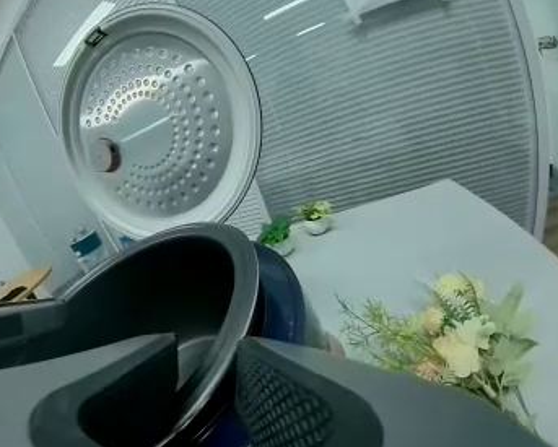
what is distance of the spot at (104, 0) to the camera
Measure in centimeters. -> approximately 66.3 cm
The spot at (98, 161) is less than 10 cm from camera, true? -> nope
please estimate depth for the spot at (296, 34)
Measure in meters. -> approximately 0.708 m
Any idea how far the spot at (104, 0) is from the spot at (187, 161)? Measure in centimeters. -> approximately 119.4 cm
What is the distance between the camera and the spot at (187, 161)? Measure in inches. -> approximately 9.5 in
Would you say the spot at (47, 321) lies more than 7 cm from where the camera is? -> yep
